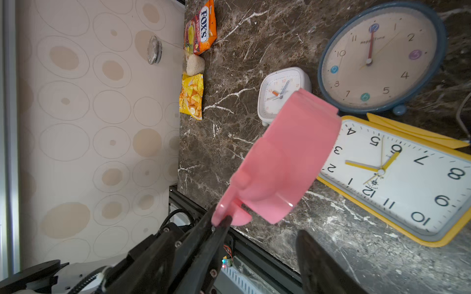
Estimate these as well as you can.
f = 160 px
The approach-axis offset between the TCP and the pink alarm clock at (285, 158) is 2.3 cm.
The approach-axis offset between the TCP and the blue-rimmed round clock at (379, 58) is 17.2 cm.
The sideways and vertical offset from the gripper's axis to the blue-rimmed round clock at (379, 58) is 18.2 cm right and 8.7 cm up.
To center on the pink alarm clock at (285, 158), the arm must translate right.
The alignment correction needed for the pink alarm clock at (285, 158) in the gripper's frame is 3.0 cm right and 3.8 cm up.
